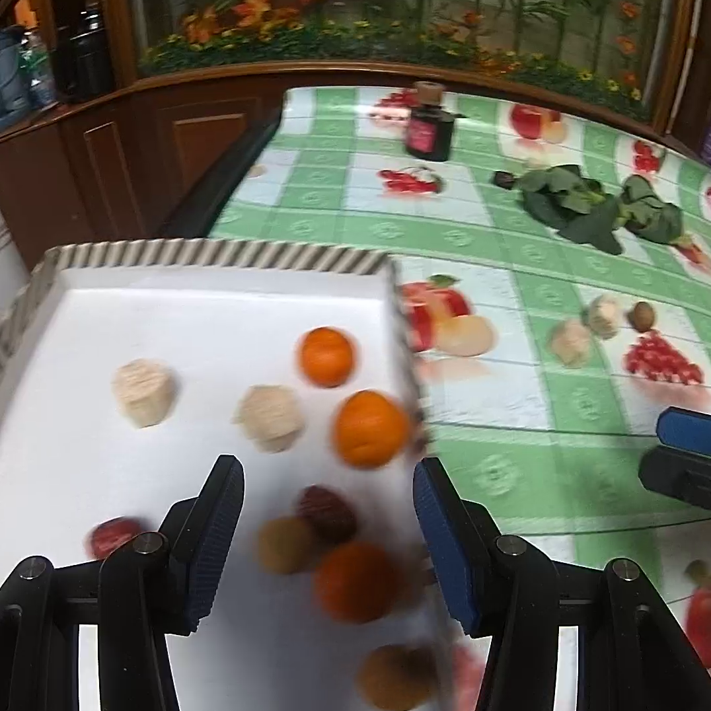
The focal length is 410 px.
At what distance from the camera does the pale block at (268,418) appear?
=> 7.1 inches
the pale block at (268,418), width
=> 1.3 inches
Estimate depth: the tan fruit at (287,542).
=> 5.8 inches
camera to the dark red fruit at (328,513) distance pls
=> 6.2 inches
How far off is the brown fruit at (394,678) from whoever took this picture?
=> 4.4 inches
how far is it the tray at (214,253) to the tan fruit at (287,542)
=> 6.7 inches
